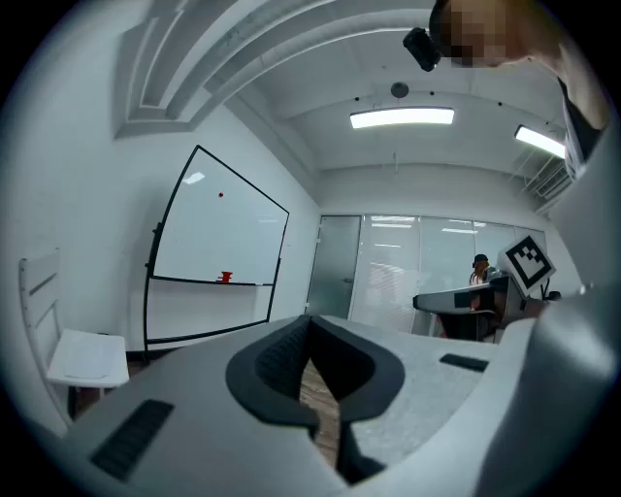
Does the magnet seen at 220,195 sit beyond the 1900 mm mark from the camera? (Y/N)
N
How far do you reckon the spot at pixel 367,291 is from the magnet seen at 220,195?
260.6 cm
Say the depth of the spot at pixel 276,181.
193.1 cm
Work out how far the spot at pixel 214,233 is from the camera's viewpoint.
97.3 cm
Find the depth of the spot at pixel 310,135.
235.5 cm
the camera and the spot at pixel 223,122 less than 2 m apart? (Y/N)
Y
